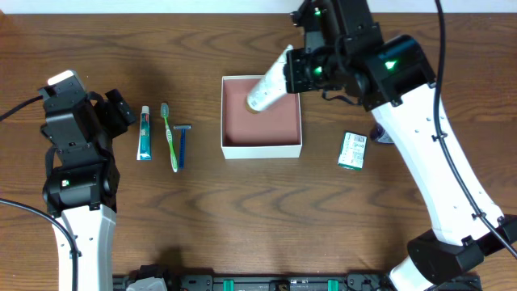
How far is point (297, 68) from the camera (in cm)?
56.0
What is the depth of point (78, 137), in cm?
49.1
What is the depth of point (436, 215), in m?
0.433
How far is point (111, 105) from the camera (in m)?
0.614
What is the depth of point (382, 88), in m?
0.406
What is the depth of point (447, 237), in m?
0.421
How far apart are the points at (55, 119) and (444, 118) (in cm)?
47.2
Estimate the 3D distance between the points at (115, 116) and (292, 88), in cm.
30.4
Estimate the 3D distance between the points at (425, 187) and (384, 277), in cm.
34.2
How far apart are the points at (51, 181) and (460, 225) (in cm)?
49.7
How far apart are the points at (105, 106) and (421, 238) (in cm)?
51.9
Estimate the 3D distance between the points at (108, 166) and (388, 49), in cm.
38.7
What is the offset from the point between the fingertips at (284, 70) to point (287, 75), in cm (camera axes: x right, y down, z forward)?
0.3, 1.2, -1.5
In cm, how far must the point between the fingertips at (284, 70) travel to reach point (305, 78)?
10.3
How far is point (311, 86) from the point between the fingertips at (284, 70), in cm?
10.3
